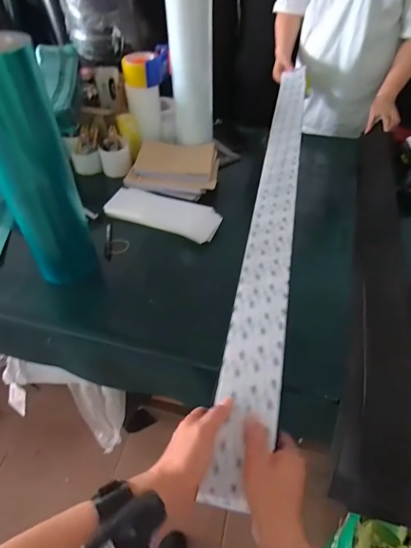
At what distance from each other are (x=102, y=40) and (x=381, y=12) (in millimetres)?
1069

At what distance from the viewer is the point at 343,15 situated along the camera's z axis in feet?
3.58

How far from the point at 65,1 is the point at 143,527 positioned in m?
1.85

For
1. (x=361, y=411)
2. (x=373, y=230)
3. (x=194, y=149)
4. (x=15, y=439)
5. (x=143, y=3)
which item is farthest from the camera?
(x=143, y=3)

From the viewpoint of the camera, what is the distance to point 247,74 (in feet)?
4.97

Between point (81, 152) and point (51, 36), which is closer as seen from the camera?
point (81, 152)

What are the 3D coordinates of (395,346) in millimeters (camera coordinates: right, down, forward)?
(347, 132, 670)

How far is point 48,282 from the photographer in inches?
31.66

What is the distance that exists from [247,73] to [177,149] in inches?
28.12

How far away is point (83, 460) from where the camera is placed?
135.2 cm

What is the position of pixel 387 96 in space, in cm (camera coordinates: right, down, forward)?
(55.7, -54.1, 112.1)

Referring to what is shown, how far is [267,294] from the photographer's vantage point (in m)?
0.58

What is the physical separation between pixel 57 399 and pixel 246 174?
3.497 ft

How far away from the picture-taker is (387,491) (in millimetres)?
552

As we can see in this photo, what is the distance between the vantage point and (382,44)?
110.2 cm

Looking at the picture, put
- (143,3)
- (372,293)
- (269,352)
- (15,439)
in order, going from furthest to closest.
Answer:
(143,3), (15,439), (372,293), (269,352)

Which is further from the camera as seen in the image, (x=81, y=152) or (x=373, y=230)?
(x=81, y=152)

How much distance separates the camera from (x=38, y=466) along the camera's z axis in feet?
4.34

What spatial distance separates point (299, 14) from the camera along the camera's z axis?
4.041 ft

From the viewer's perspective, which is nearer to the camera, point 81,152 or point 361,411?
point 361,411

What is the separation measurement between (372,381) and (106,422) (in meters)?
0.84

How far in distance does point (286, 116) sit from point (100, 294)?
2.245 ft

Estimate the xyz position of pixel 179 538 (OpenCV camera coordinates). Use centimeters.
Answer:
(-7.6, 78.9, 109.5)
